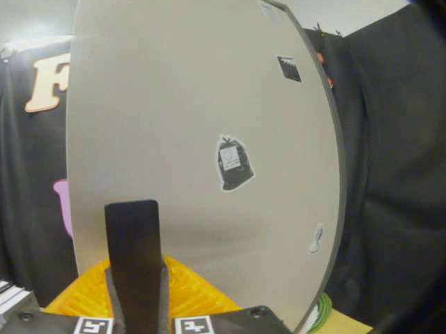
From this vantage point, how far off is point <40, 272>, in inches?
Close to 25.2 in.

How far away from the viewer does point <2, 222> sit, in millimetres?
I'd say 603 mm.

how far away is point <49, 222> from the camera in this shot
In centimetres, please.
Close to 67.8 cm.

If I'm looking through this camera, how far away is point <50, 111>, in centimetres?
Depth: 68.9 cm.

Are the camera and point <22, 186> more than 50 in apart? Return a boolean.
False

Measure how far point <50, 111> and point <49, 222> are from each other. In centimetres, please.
They're about 52.7 cm apart.

